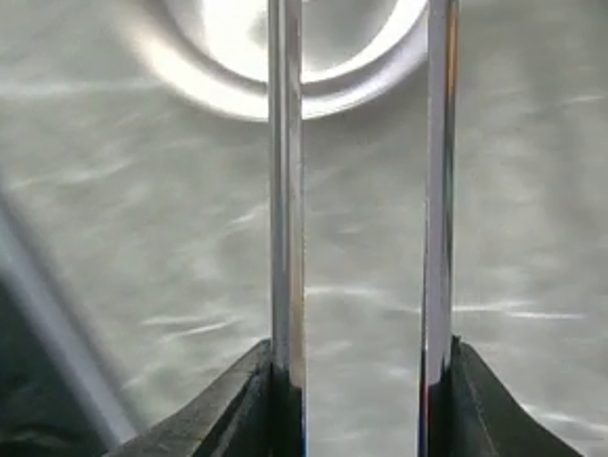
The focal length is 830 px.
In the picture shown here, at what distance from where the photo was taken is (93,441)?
37.4 centimetres

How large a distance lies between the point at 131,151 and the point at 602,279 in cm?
20.2

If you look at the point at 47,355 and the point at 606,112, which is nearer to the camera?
the point at 606,112

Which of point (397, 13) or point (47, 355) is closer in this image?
point (397, 13)

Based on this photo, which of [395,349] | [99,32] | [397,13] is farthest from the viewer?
[395,349]

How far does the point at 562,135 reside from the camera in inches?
12.74

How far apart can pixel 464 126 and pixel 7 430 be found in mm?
237

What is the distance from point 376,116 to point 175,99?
0.262 ft

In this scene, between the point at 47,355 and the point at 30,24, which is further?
the point at 47,355

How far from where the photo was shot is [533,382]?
1.153 feet

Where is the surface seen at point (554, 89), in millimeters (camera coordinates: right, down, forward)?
(99, -55, 320)

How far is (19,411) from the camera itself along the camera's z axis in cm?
37.1

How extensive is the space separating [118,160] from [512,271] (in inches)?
6.62

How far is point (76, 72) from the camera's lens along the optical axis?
0.336 m

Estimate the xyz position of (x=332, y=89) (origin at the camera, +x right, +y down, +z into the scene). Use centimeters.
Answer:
(1.1, -5.3, 31.8)

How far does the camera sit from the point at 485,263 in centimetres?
34.0

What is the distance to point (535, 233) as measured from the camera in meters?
0.335

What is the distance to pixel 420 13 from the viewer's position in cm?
30.9

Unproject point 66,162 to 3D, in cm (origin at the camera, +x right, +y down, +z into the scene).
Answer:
(-9.5, -2.6, 34.6)

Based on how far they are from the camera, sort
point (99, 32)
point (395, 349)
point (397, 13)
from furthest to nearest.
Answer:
point (395, 349), point (99, 32), point (397, 13)

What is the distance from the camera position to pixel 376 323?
0.351 meters

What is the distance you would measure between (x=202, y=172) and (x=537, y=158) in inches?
5.36

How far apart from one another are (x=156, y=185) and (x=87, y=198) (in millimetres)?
29
